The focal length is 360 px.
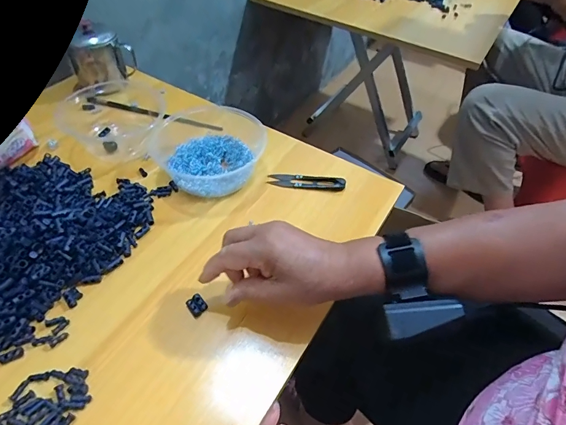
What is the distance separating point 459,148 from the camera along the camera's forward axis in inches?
31.38

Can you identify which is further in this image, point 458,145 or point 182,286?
point 458,145

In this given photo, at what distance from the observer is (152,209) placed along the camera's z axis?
17.62 inches

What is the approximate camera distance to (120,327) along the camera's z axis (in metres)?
0.351

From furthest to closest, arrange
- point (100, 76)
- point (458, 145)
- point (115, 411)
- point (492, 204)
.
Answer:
point (492, 204) > point (458, 145) > point (100, 76) > point (115, 411)

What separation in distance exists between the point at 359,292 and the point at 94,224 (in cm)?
29.4

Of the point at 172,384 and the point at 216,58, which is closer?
the point at 172,384

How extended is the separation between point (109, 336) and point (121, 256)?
3.45 inches

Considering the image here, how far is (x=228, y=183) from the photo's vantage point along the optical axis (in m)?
0.462

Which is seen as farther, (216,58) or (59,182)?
(216,58)

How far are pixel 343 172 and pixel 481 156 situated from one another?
471mm

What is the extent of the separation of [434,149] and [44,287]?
4.353ft

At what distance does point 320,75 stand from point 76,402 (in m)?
1.370

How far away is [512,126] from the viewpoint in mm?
749

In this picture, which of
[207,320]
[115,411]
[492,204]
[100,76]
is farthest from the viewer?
[492,204]

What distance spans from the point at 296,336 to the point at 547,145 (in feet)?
2.420

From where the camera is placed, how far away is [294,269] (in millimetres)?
309

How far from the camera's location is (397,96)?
130.5cm

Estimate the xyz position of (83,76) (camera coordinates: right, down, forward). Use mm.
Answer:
(-322, -219, 587)

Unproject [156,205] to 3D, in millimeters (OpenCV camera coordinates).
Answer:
(-157, -9, 453)

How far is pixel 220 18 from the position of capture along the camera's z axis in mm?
874

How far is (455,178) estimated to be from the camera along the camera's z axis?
866 mm

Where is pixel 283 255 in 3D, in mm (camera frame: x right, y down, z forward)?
(1, 36, 307)
